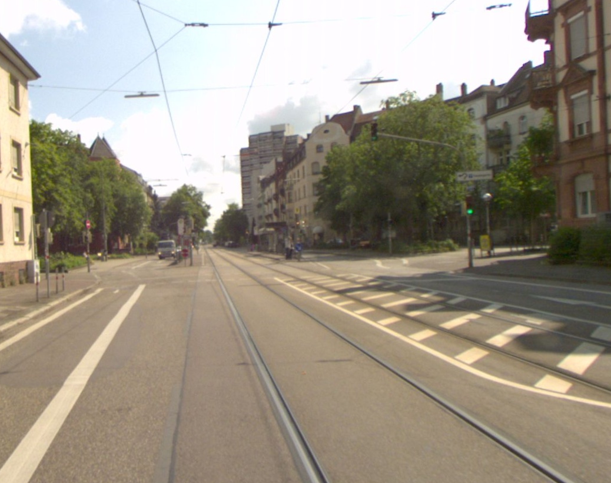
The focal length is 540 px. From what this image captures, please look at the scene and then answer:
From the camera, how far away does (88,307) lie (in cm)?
1482

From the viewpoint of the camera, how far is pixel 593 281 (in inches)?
702

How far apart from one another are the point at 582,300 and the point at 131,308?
10473 millimetres

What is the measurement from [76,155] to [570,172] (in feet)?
140

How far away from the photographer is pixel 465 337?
935cm

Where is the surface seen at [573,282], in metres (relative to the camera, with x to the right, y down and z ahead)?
(7.12, 1.18, 17.69)

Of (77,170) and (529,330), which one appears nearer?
(529,330)

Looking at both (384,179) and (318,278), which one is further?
(384,179)

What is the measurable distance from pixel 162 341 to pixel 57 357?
1911mm

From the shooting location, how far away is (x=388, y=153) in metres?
48.0

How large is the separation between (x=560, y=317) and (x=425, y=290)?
217 inches

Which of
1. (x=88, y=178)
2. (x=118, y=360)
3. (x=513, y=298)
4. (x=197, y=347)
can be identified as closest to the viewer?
(x=118, y=360)

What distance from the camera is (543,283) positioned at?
18.4 m

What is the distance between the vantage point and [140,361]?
7.33 metres

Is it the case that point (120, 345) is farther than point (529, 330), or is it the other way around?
point (529, 330)

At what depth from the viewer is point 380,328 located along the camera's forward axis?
1016 cm

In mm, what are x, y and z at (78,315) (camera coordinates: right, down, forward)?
(-5948, 1925, 12913)

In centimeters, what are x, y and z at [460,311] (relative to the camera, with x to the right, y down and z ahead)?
(296, 146, 1240)

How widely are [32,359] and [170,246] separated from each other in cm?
5469

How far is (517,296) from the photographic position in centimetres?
1489

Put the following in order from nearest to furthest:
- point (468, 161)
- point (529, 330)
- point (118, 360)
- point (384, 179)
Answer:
point (118, 360) → point (529, 330) → point (384, 179) → point (468, 161)

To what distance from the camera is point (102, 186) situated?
60231 millimetres

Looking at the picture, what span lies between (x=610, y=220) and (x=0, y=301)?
75.8 feet
